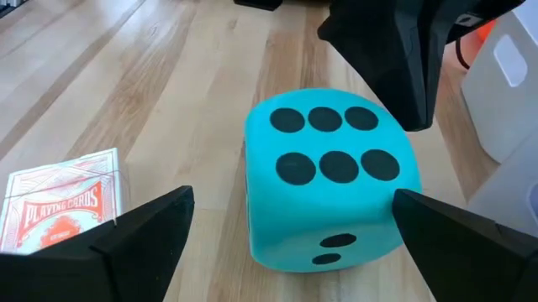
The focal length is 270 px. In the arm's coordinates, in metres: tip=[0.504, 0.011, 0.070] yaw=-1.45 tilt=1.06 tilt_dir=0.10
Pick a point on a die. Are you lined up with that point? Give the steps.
Die: at (332, 180)
Where the gripper would land if lowered vertically: (296, 198)
Gap right in the picture ≈ 0.015 m
Gap up in the picture ≈ 0.005 m
Picture right, in the arm's axes = (cos(yaw), sin(yaw)) = (cos(-1.45), sin(-1.45)) = (0.121, -0.993)
Picture up, in the arm's axes = (-sin(yaw), cos(yaw)) = (0.993, 0.121)
Move = gap right × picture right + gap up × picture up = 0.015 × (0.121, -0.993) + 0.005 × (0.993, 0.121) = (0.007, -0.014) m
Goal = tip + move = (0.504, 0.011) + (0.007, -0.014) = (0.511, -0.003) m
Distance to move = √(0.007² + (-0.014)²) = 0.016 m
Lined up (within 0.02 m)? 0.016 < 0.02, so yes
